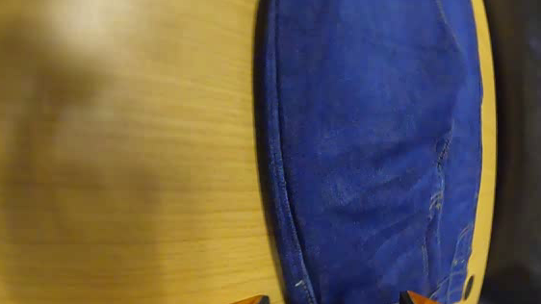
<question>Point to the table, then give the depth in m. (Use 'not visible' if it's out of view.)</question>
<answer>98,150, 0.089 metres</answer>
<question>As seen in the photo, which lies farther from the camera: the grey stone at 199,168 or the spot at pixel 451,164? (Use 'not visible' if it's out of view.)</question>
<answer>not visible</answer>
<question>Tell me which of the spot at pixel 389,22 and the spot at pixel 339,0 is more distant from the lens.</question>
<answer>Looks like the spot at pixel 389,22.</answer>
<question>Find the jeans. Give the pixel, then the depth in m. (Use 'not visible' if it's out of view.)</question>
<answer>381,109, 0.182 metres</answer>
